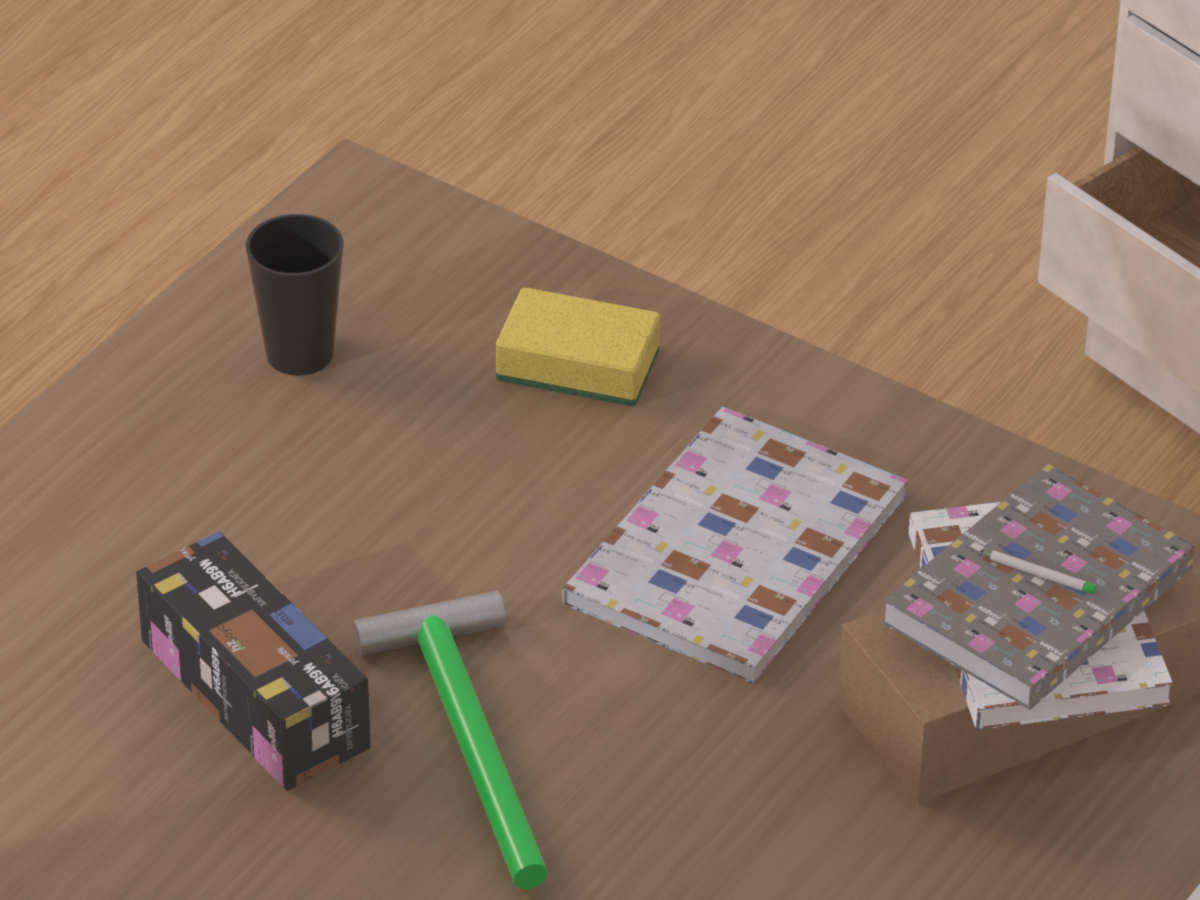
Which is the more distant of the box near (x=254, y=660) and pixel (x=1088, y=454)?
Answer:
pixel (x=1088, y=454)
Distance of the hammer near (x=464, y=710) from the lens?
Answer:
about 11 feet
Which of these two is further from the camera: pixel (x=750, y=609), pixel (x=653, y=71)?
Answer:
pixel (x=653, y=71)
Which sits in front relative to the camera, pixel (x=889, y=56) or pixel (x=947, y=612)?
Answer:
pixel (x=947, y=612)
